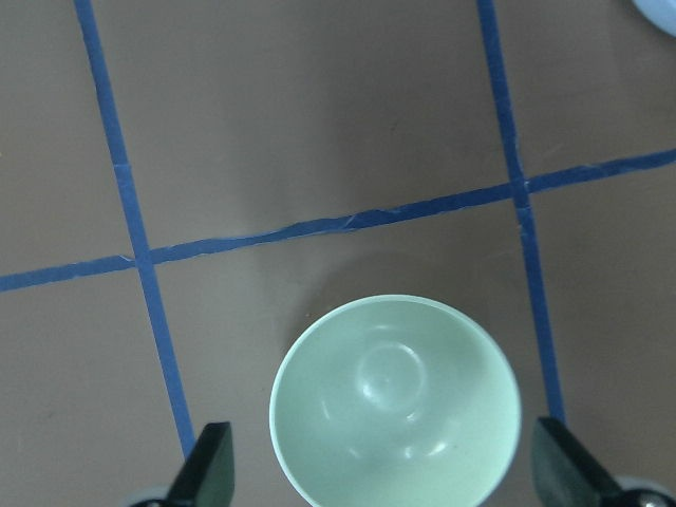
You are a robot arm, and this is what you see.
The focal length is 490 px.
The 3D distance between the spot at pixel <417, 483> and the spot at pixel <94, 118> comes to twelve inches.
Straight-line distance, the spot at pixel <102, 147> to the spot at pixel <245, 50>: four inches.
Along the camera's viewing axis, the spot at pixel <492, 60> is twelve inches out.
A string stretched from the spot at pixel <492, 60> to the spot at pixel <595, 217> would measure five inches.
